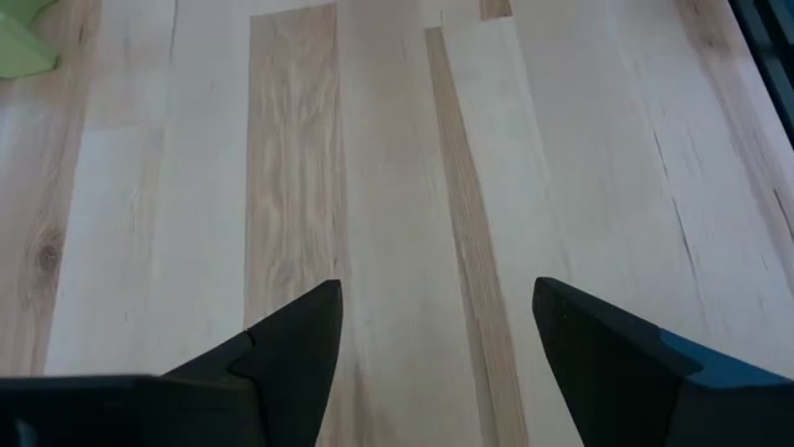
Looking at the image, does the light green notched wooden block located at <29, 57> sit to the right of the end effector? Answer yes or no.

no

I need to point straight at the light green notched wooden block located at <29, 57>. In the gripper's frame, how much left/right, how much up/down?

left: 203 mm, then up: 68 mm

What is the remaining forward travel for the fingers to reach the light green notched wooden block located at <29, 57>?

127 mm

